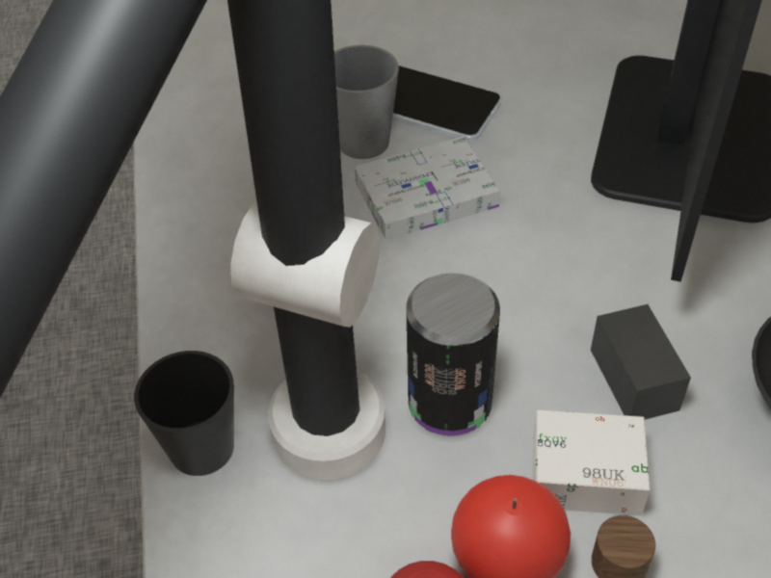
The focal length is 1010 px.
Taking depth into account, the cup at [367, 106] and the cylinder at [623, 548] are 0.46 m apart.
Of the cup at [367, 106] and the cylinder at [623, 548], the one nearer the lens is the cylinder.
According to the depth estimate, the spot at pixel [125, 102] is 0.38 m from the camera.
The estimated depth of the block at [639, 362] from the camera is 0.77 m.
